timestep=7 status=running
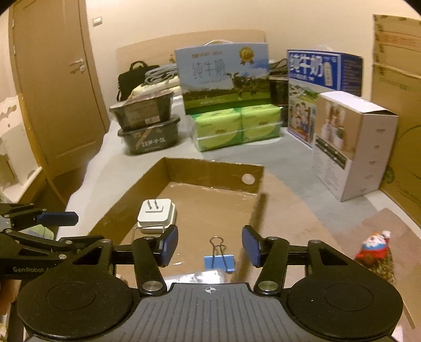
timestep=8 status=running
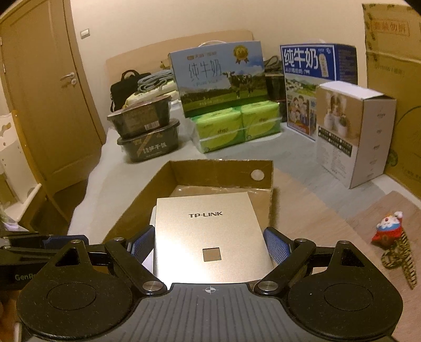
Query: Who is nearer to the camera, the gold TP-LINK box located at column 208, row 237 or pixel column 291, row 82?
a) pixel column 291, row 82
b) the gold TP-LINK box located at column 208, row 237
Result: b
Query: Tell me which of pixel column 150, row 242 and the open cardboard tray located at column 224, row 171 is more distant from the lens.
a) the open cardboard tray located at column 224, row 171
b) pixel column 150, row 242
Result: a
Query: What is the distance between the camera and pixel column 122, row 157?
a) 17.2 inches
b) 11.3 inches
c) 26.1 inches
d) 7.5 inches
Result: c
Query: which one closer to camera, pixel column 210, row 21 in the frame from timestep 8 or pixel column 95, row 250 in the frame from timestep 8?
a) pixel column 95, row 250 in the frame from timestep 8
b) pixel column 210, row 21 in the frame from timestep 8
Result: a
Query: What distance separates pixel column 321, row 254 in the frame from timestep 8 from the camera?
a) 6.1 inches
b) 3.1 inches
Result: b
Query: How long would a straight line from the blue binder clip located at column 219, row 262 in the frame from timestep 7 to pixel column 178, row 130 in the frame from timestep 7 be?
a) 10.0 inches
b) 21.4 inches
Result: b
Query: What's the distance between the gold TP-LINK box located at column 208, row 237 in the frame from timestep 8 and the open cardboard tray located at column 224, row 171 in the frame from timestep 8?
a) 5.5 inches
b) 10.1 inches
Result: b
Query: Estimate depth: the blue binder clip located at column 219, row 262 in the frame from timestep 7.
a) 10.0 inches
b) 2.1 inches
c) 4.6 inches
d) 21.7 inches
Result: a
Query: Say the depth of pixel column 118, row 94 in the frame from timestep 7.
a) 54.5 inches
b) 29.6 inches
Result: a
